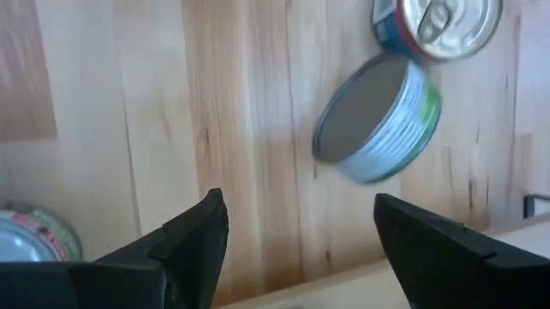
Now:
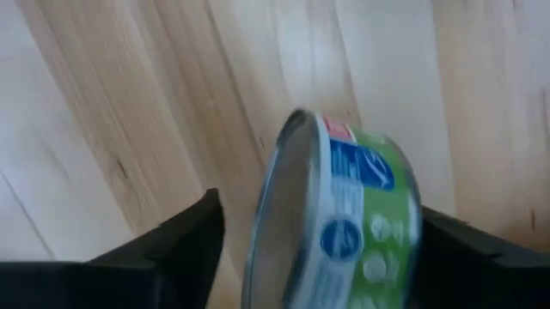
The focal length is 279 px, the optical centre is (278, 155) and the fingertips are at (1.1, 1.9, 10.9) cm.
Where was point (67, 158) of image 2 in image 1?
[175, 122]
